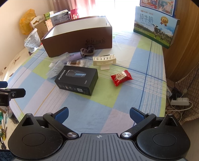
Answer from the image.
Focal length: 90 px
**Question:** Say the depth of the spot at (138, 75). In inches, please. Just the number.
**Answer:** 12.8

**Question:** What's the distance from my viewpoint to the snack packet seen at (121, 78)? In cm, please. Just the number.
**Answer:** 28.9

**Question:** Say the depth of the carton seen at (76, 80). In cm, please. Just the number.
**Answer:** 27.4

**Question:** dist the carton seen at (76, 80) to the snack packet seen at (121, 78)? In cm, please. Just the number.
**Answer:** 14.1

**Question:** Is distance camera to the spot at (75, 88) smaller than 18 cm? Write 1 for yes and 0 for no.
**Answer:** 0

